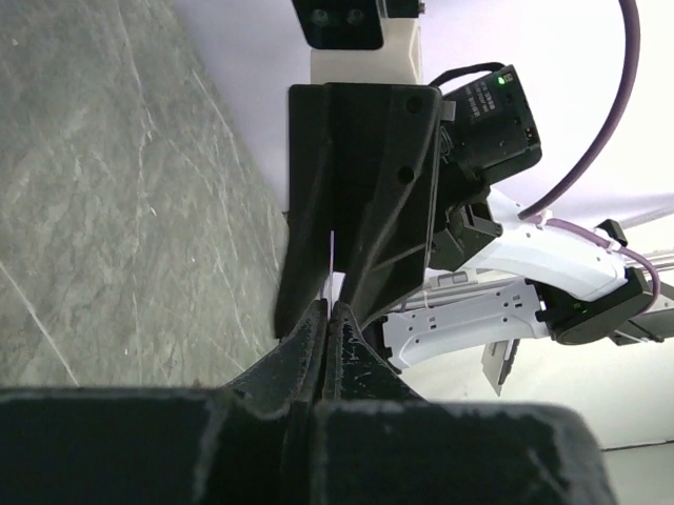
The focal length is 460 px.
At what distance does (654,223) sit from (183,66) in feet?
2.59

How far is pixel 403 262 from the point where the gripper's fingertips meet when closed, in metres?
0.09

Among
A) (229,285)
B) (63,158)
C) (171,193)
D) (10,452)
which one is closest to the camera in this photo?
(10,452)

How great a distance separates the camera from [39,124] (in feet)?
0.99

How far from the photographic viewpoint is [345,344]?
0.10 metres

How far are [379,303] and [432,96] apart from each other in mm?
98

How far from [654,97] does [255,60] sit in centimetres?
55.6

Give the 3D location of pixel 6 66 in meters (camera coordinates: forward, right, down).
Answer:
(0.288, -0.205, -0.116)

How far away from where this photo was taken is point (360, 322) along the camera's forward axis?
7.86 inches

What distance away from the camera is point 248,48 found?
2.012 ft

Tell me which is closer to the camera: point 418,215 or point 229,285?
point 418,215

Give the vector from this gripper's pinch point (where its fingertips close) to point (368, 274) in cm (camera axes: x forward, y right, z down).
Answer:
(4.6, 1.5, -0.9)

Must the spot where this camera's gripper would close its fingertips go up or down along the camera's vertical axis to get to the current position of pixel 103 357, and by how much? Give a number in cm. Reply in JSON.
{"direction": "down", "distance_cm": 5.4}

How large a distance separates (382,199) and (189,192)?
0.33 m

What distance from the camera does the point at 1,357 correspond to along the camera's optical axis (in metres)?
0.25

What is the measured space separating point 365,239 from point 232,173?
43.7 cm

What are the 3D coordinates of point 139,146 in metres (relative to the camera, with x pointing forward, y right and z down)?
(0.405, -0.174, -0.093)

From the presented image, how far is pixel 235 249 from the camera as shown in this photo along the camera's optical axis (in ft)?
1.81

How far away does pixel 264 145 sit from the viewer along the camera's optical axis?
2.353 ft

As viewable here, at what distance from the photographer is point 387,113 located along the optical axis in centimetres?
21.2

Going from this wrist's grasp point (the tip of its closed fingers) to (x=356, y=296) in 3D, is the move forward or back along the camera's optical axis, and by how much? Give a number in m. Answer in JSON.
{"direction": "forward", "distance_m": 0.036}

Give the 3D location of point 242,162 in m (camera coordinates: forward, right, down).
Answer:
(0.630, -0.129, -0.124)

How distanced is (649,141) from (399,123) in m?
0.64

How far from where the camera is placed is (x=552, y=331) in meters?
0.50

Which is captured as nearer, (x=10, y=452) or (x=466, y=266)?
(x=10, y=452)

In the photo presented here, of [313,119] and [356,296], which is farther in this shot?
[313,119]

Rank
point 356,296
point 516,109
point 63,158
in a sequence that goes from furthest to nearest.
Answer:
point 63,158
point 516,109
point 356,296
